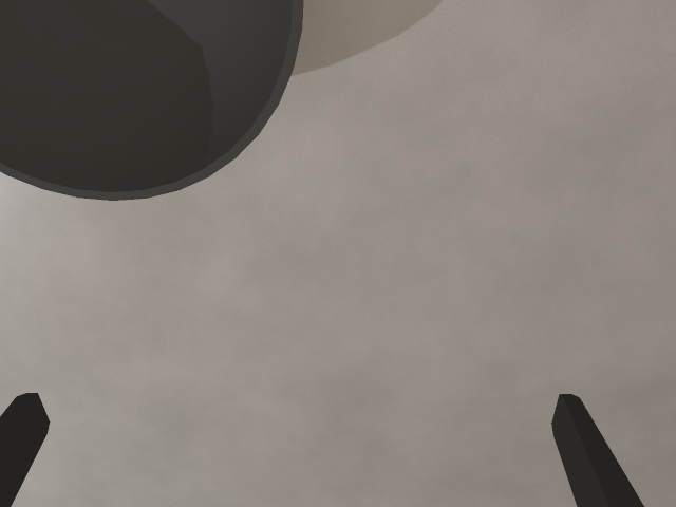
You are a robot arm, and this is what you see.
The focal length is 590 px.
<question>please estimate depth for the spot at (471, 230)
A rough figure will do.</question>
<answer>254mm</answer>
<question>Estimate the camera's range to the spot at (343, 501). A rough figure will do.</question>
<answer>353mm</answer>
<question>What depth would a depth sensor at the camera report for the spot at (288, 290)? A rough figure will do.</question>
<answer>273mm</answer>
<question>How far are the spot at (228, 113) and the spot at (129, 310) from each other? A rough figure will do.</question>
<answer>127mm</answer>
